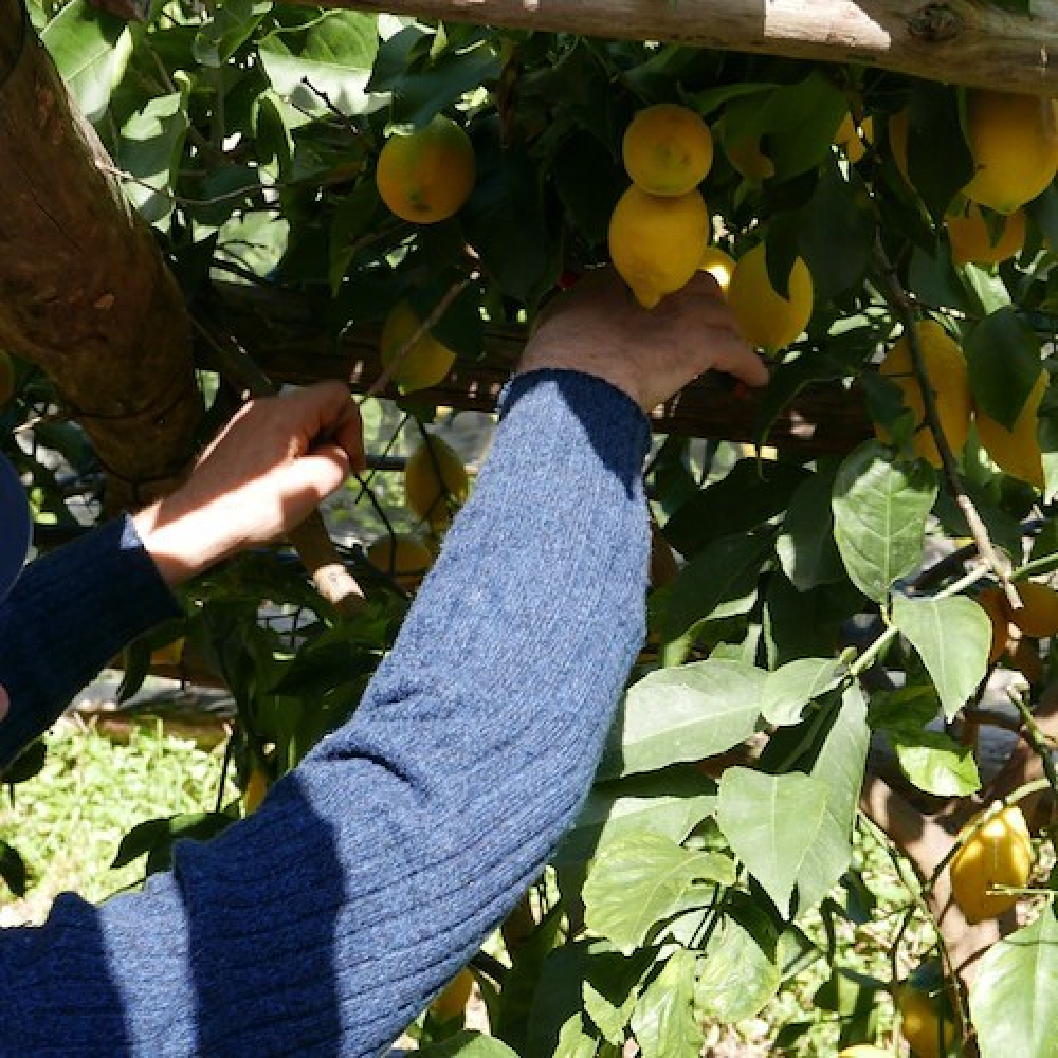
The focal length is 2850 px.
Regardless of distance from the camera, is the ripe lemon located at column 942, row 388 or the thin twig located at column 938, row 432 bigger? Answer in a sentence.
When the ripe lemon located at column 942, row 388 is compared to the thin twig located at column 938, row 432, the one with the greater longest dimension is the thin twig.
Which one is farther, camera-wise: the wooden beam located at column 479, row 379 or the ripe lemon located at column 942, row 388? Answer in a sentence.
Of the wooden beam located at column 479, row 379 and the ripe lemon located at column 942, row 388, the one farther from the camera is the wooden beam.
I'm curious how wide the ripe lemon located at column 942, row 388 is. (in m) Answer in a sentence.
To fit around the ripe lemon located at column 942, row 388, the fingers should spread 0.06 m.
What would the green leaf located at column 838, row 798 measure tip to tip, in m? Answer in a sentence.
Physically, the green leaf located at column 838, row 798 is about 0.12 m in length.
